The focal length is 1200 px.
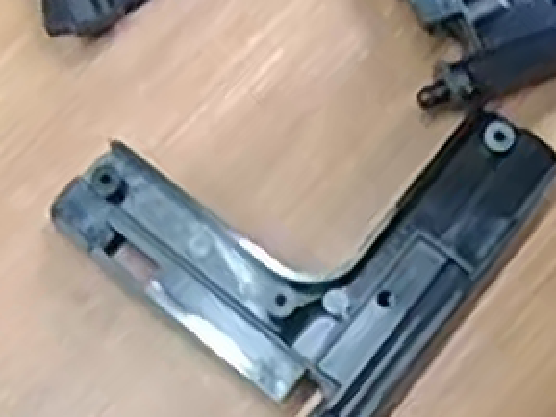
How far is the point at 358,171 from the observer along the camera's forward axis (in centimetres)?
24.7

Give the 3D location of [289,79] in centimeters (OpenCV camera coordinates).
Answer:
(0.2, -2.7, 25.3)

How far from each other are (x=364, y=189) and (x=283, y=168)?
1.7 cm

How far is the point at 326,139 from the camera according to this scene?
24.9 cm

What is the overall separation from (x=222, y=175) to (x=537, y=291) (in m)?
0.07

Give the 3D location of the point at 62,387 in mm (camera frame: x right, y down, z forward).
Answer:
(-42, 35, 236)

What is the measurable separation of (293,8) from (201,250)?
5.7 cm

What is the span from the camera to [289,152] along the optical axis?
24.9cm

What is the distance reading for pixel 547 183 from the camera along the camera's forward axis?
0.24 meters

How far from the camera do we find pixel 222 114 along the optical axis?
9.89 inches

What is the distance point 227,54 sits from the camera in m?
0.26

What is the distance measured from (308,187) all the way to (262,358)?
0.04 m

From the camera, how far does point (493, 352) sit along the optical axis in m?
0.23

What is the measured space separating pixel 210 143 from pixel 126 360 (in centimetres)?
4.8

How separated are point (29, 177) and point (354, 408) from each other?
0.269 ft

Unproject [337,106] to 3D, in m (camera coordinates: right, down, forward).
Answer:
(0.012, -0.021, 0.251)

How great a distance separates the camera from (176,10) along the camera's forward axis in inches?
10.13

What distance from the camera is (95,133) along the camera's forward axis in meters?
0.25
